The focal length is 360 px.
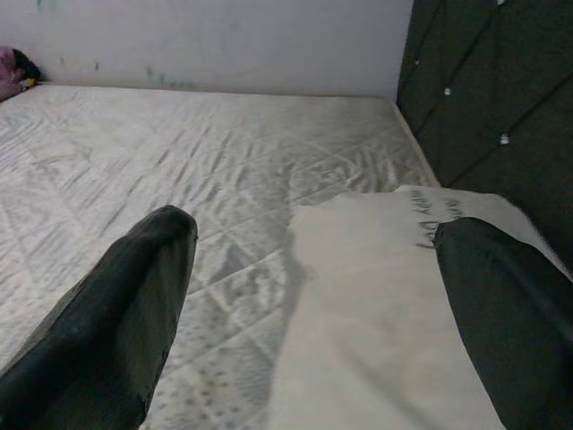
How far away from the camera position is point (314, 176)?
0.81 metres

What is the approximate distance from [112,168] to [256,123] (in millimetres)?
404

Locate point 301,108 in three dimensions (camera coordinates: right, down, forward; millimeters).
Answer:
(47, -317, 1120)

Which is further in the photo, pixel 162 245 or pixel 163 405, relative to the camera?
pixel 163 405

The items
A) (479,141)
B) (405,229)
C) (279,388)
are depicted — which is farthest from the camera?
(479,141)

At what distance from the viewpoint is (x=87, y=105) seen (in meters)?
1.13

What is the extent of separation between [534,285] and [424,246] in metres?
0.32

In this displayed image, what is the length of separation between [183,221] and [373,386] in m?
0.24

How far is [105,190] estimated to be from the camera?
0.75 meters

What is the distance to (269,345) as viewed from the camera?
18.82 inches

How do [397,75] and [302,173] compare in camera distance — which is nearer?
[302,173]

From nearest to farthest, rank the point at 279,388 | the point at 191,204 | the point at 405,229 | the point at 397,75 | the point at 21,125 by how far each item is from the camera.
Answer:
the point at 279,388 → the point at 405,229 → the point at 191,204 → the point at 21,125 → the point at 397,75

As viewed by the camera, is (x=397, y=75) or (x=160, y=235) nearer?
(x=160, y=235)

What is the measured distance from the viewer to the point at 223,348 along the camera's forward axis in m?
0.47

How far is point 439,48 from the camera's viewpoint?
82.4 centimetres

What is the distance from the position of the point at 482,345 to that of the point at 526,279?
0.02 m

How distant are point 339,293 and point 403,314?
67mm

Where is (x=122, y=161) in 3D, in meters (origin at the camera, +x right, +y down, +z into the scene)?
(-0.379, -0.118, 0.850)

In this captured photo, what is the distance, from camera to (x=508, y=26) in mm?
552

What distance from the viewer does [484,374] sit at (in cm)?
8.1

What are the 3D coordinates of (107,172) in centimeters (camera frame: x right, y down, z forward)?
(-39.2, -8.9, 80.8)

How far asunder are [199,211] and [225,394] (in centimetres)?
36.0

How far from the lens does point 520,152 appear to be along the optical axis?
510 millimetres
